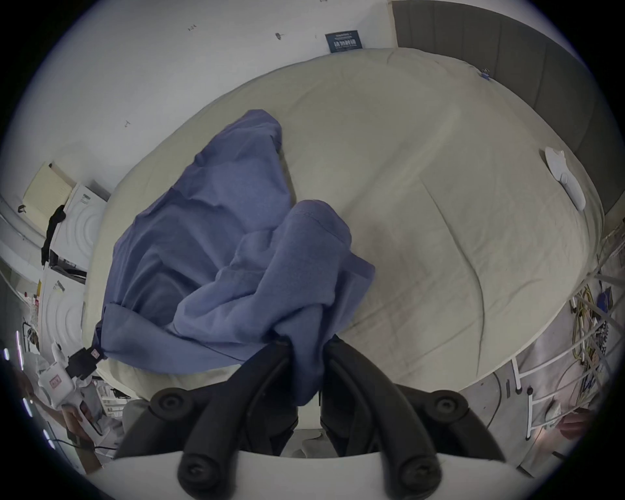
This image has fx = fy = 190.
In camera coordinates, the spot at (x=467, y=169) has a depth of 6 inches.
In camera coordinates, the spot at (x=328, y=123) has a depth of 10 inches.
In camera coordinates, the spot at (x=377, y=156) has a depth of 8 inches.
In camera coordinates, the spot at (x=376, y=153) has a depth of 8 inches.
In camera coordinates, the spot at (x=468, y=177) has a depth of 6 inches.
